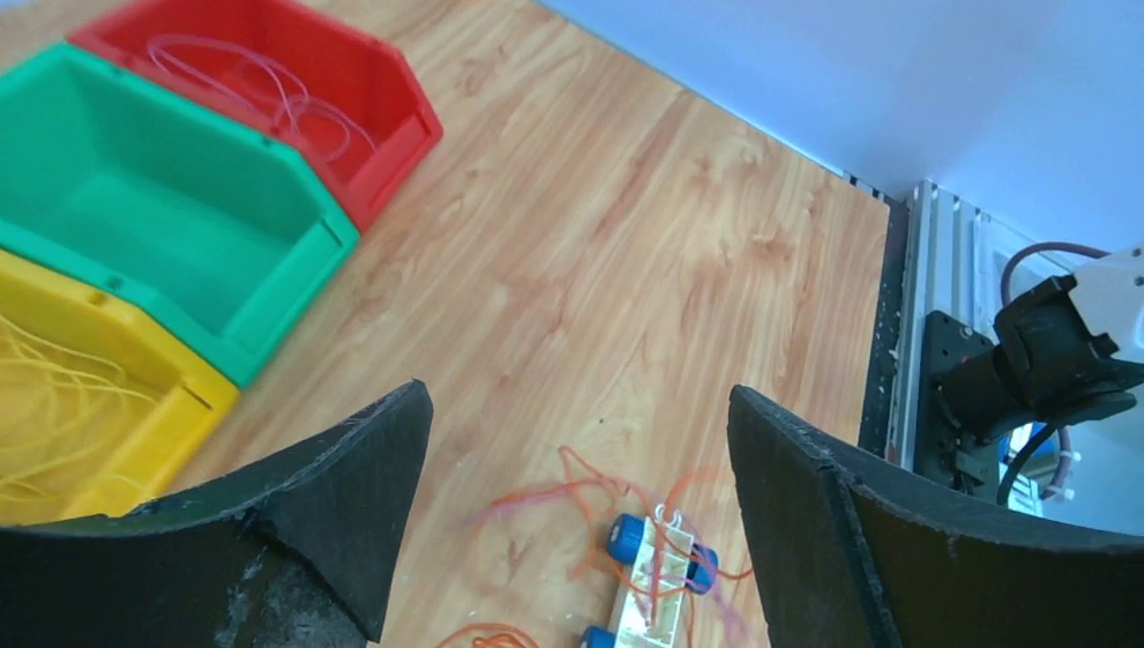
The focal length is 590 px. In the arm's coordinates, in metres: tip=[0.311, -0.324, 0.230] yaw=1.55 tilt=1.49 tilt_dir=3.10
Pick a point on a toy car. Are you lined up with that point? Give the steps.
Toy car: at (688, 567)
Where the gripper would land if it went straight down: (480, 571)
Error right in the picture ≈ 0.118 m
Error up in the picture ≈ 0.005 m
Picture right, in the arm's axes = (cos(yaw), sin(yaw)) = (cos(1.55), sin(1.55)) = (0.021, 1.000)
Picture up, in the arm's axes = (-sin(yaw), cos(yaw)) = (-1.000, 0.021)
Move = error right × picture right + error up × picture up = 0.118 × (0.021, 1.000) + 0.005 × (-1.000, 0.021) = (-0.003, 0.118) m
Target = tip + move = (0.311, -0.324) + (-0.003, 0.118) = (0.308, -0.206) m
Distance to move = √((-0.003)² + 0.118²) = 0.118 m
Lined up (within 0.02 m)? 0.118 ≥ 0.02, so no
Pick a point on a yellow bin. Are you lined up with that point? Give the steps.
Yellow bin: at (116, 401)
Where the gripper would land if it went straight down: (480, 571)
Error right in the picture ≈ -0.199 m
Error up in the picture ≈ 0.067 m
Picture right, in the arm's axes = (cos(yaw), sin(yaw)) = (cos(1.55), sin(1.55)) = (0.021, 1.000)
Picture up, in the arm's axes = (-sin(yaw), cos(yaw)) = (-1.000, 0.021)
Move = error right × picture right + error up × picture up = -0.199 × (0.021, 1.000) + 0.067 × (-1.000, 0.021) = (-0.071, -0.198) m
Target = tip + move = (0.311, -0.324) + (-0.071, -0.198) = (0.240, -0.522) m
Distance to move = √((-0.071)² + (-0.198)²) = 0.210 m
Lined up (within 0.02 m)? 0.210 ≥ 0.02, so no
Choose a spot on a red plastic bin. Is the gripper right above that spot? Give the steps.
Red plastic bin: at (355, 73)
Where the gripper would land if it went straight down: (480, 571)
Error right in the picture ≈ -0.129 m
Error up in the picture ≈ 0.309 m
Picture right, in the arm's axes = (cos(yaw), sin(yaw)) = (cos(1.55), sin(1.55)) = (0.021, 1.000)
Picture up, in the arm's axes = (-sin(yaw), cos(yaw)) = (-1.000, 0.021)
Move = error right × picture right + error up × picture up = -0.129 × (0.021, 1.000) + 0.309 × (-1.000, 0.021) = (-0.312, -0.123) m
Target = tip + move = (0.311, -0.324) + (-0.312, -0.123) = (-0.001, -0.447) m
Distance to move = √((-0.312)² + (-0.123)²) = 0.335 m
Lined up (within 0.02 m)? 0.335 ≥ 0.02, so no
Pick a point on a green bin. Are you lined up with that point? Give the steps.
Green bin: at (165, 205)
Where the gripper would land if it went straight down: (480, 571)
Error right in the picture ≈ -0.227 m
Error up in the picture ≈ 0.203 m
Picture right, in the arm's axes = (cos(yaw), sin(yaw)) = (cos(1.55), sin(1.55)) = (0.021, 1.000)
Picture up, in the arm's axes = (-sin(yaw), cos(yaw)) = (-1.000, 0.021)
Move = error right × picture right + error up × picture up = -0.227 × (0.021, 1.000) + 0.203 × (-1.000, 0.021) = (-0.208, -0.223) m
Target = tip + move = (0.311, -0.324) + (-0.208, -0.223) = (0.103, -0.547) m
Distance to move = √((-0.208)² + (-0.223)²) = 0.305 m
Lined up (within 0.02 m)? 0.305 ≥ 0.02, so no
